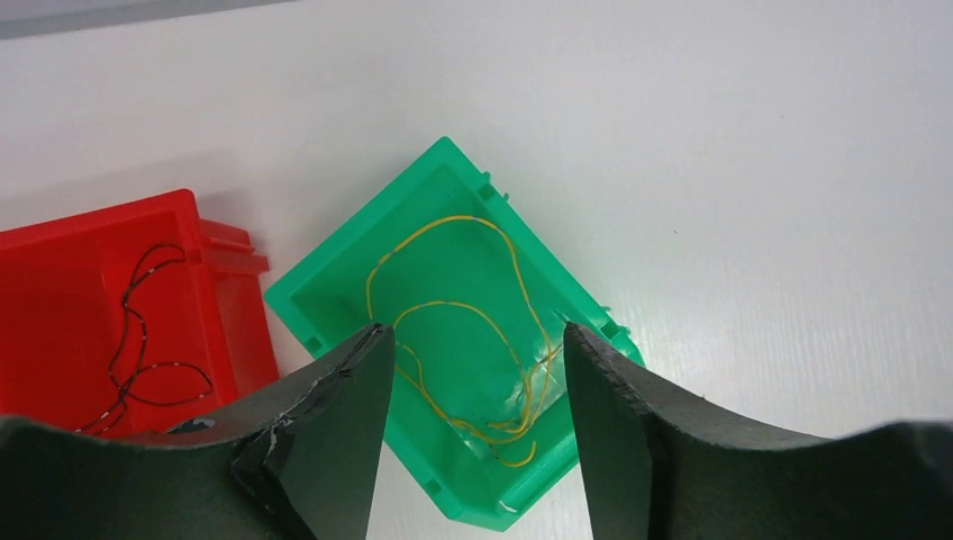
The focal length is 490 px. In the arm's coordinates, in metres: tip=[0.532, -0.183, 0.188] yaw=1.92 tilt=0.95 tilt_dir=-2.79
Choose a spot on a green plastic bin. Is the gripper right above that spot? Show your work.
Green plastic bin: at (454, 264)
Going straight down, the gripper lands at: (481, 324)
Error right in the image: about -0.017 m
Error up in the image: about 0.037 m
Image right, in the arm's axes = (cos(yaw), sin(yaw)) = (cos(1.92), sin(1.92)) = (-0.342, 0.940)
Image up, in the arm's axes = (-sin(yaw), cos(yaw)) = (-0.940, -0.342)
Move = error right * image right + error up * image up = -0.017 * (-0.342, 0.940) + 0.037 * (-0.940, -0.342) = (-0.029, -0.029) m
Goal = tip + move = (0.532, -0.183) + (-0.029, -0.029) = (0.503, -0.212) m
Distance to move = sqrt((-0.029)^2 + (-0.029)^2) = 0.041 m
Lined up (within 0.02 m)? 0.041 >= 0.02, so no
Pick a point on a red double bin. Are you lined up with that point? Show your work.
Red double bin: at (137, 342)
Going straight down, the gripper lands at: (481, 324)
Error right in the image: about -0.218 m
Error up in the image: about -0.013 m
Image right, in the arm's axes = (cos(yaw), sin(yaw)) = (cos(1.92), sin(1.92)) = (-0.342, 0.940)
Image up, in the arm's axes = (-sin(yaw), cos(yaw)) = (-0.940, -0.342)
Move = error right * image right + error up * image up = -0.218 * (-0.342, 0.940) + (-0.013) * (-0.940, -0.342) = (0.087, -0.200) m
Goal = tip + move = (0.532, -0.183) + (0.087, -0.200) = (0.619, -0.383) m
Distance to move = sqrt(0.087^2 + (-0.200)^2) = 0.218 m
Lined up (within 0.02 m)? 0.218 >= 0.02, so no
